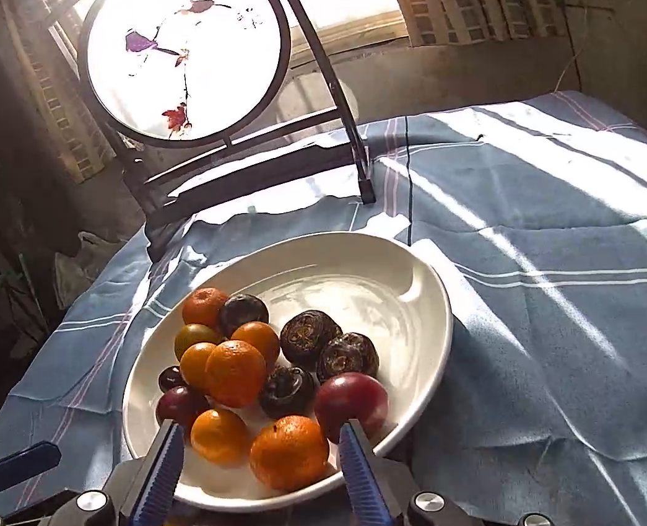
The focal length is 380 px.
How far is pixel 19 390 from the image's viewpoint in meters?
0.384

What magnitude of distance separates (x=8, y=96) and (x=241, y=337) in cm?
179.0

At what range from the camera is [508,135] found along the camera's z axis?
51.6 centimetres

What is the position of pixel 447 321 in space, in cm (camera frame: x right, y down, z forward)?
(7.6, 3.3, 22.2)

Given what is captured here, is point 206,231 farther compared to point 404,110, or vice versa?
point 404,110

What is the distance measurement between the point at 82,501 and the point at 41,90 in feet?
4.677

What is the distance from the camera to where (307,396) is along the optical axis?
228 mm

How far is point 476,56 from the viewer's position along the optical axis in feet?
2.968

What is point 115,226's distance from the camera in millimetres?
1368

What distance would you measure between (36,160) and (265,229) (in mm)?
1489

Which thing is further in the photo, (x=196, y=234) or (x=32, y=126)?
(x=32, y=126)

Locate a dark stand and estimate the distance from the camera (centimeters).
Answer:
(187, 46), 44.5 centimeters

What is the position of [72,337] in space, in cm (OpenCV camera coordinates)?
(-34.7, 9.3, 44.1)

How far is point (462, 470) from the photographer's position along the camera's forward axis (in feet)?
0.559

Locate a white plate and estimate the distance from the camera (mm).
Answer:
(384, 282), 308 mm

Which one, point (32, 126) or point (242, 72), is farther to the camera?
point (32, 126)

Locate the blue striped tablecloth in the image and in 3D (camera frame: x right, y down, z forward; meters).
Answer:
[570, 312], at (0.185, 0.027, 0.239)

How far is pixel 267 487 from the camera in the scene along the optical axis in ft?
0.590

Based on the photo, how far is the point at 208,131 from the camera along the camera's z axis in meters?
0.515

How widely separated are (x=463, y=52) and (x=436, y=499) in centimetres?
113.1
